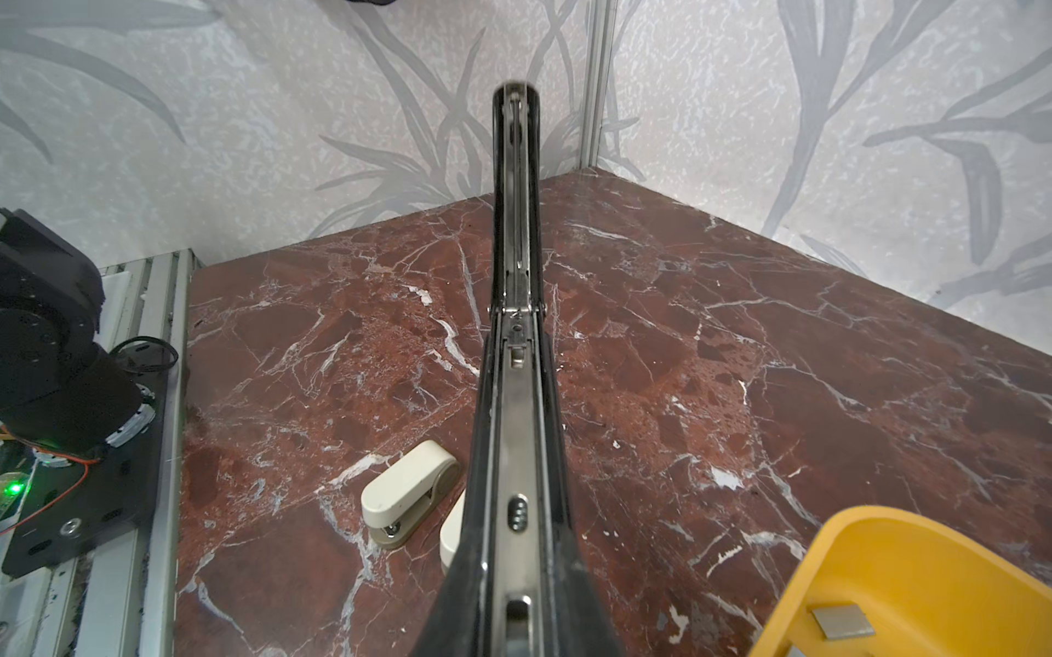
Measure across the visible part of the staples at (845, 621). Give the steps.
True size ≈ 2.7 cm
Edge pixels: (819, 624), (867, 619)
Size in pixels = √((867 − 819)² + (624 − 619)²) = 48 px
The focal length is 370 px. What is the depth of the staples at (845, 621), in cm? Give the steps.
Distance from the camera = focal length × true size / size in pixels = 370 × 2.7 / 48 = 20.8 cm
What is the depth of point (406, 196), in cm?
65.8
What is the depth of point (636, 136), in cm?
70.6
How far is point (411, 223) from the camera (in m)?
0.584
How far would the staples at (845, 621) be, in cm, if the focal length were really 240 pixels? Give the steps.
Distance from the camera = focal length × true size / size in pixels = 240 × 2.7 / 48 = 13.5 cm
